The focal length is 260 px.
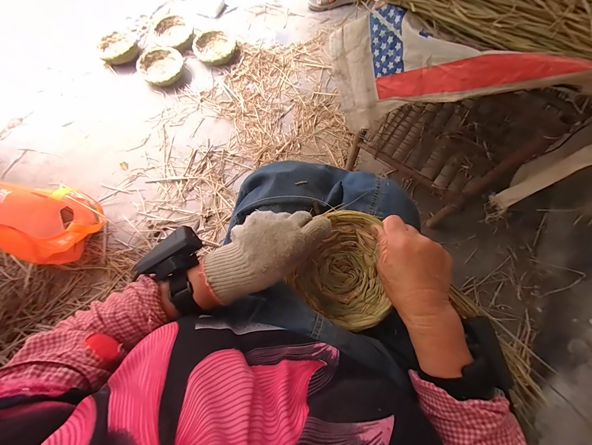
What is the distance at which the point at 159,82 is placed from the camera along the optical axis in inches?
42.48

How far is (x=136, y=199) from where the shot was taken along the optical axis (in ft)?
3.087

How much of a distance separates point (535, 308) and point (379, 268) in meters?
0.783

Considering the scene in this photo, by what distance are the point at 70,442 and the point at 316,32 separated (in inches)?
58.53

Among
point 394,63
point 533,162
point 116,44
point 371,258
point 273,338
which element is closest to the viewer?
point 273,338

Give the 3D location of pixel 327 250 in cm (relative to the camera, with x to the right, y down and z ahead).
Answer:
(4.5, 4.0, 36.7)

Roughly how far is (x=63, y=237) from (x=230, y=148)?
0.582m

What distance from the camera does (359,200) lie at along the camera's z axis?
40.5 centimetres

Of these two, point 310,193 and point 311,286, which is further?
point 310,193

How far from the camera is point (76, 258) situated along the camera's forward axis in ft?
2.829

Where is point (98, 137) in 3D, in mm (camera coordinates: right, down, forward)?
(-820, -351, 1070)

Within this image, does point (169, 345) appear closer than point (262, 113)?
Yes

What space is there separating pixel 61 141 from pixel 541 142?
1519 millimetres

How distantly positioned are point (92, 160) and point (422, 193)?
128.7 centimetres

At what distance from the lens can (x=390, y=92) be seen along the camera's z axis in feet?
1.904

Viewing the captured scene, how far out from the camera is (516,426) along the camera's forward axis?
0.789ft

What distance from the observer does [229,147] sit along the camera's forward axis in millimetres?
1000

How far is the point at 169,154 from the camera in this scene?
3.256 ft

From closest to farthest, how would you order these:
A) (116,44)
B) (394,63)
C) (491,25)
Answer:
(491,25)
(394,63)
(116,44)

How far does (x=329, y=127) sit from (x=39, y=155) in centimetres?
115.3

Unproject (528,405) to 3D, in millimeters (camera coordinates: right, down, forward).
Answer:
(581, 456, 644)

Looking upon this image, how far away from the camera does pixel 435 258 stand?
0.286m

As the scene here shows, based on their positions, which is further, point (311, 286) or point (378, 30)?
point (378, 30)
